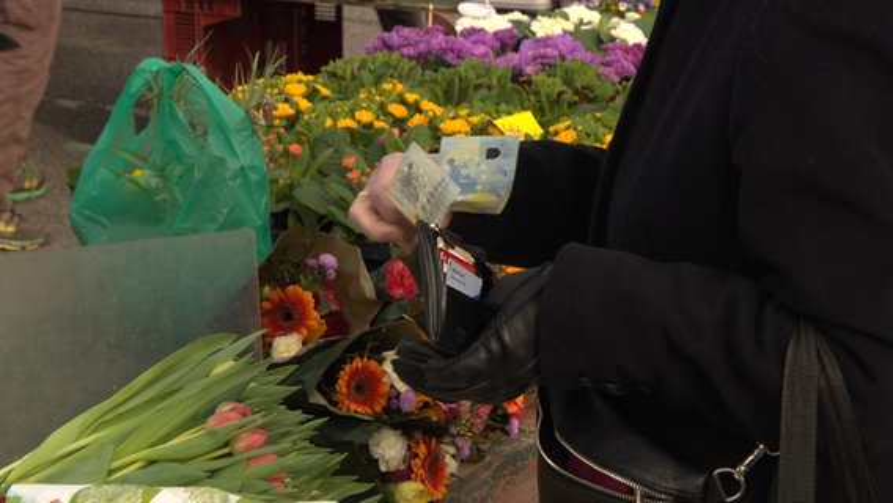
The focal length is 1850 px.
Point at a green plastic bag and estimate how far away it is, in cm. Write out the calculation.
Location: (173, 164)
Endpoints: (76, 186), (260, 145)
Size in pixels = √((260 - 76)² + (186 - 145)²) = 189 px
True size ≈ 21.9 cm
Distance from the camera = focal length × true size / size in pixels = 1850 × 21.9 / 189 = 214.4 cm
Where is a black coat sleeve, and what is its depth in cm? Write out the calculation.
Location: (538, 205)
Endpoints: (488, 253), (599, 148)
Size in pixels = √((599 - 488)² + (253 - 148)²) = 153 px
True size ≈ 14.4 cm
Distance from the camera = focal length × true size / size in pixels = 1850 × 14.4 / 153 = 174.1 cm
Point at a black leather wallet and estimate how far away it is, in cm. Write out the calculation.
Location: (450, 286)
Endpoints: (436, 225), (459, 352)
Size in pixels = √((459 - 436)² + (352 - 225)²) = 129 px
True size ≈ 10.7 cm
Distance from the camera = focal length × true size / size in pixels = 1850 × 10.7 / 129 = 153.4 cm
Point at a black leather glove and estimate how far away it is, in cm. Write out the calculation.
Location: (488, 352)
Endpoints: (423, 393), (551, 266)
Size in pixels = √((551 - 423)² + (393 - 266)²) = 180 px
True size ≈ 14.6 cm
Distance from the camera = focal length × true size / size in pixels = 1850 × 14.6 / 180 = 150.1 cm
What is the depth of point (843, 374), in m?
1.42
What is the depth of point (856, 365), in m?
1.42
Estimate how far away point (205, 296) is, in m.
1.78
